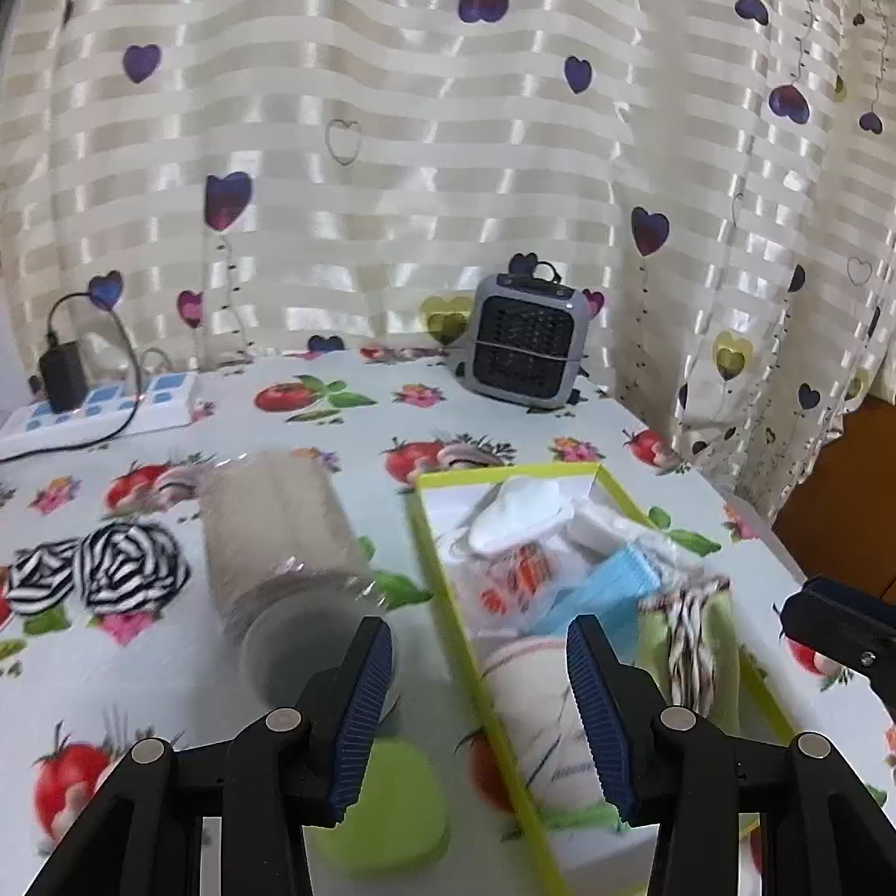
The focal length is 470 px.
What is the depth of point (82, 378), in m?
0.360
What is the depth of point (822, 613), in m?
0.133
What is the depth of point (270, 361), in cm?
51.8
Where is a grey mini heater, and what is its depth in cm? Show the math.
Location: (517, 349)
Endpoints: (472, 309), (580, 360)
Size in pixels = sqrt((580 - 472)**2 + (360 - 309)**2) = 119 px
Actual size ~ 12.1 cm
Distance from the camera = focal length * actual size / size in pixels = 470 * 12.1 / 119 = 47.8 cm
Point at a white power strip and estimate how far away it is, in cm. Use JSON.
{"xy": [167, 404], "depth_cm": 38.0}
